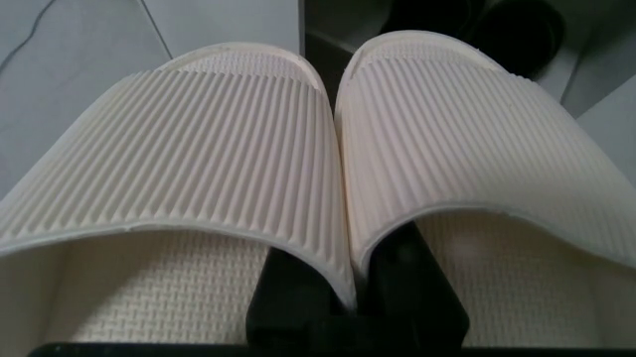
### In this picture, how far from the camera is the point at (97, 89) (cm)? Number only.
94.2

